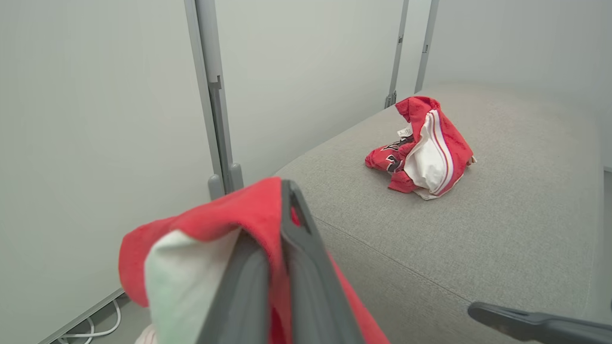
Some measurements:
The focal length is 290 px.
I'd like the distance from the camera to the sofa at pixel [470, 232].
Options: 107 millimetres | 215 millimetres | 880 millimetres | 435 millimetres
435 millimetres
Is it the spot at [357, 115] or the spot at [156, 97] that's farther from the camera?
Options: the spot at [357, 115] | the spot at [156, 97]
the spot at [357, 115]
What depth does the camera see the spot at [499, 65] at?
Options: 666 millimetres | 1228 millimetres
1228 millimetres
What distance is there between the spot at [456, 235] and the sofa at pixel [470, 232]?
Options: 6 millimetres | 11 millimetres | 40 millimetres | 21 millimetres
21 millimetres
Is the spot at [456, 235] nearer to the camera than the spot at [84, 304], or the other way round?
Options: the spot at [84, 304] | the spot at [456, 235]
the spot at [456, 235]
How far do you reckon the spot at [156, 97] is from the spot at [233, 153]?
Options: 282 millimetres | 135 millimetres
282 millimetres
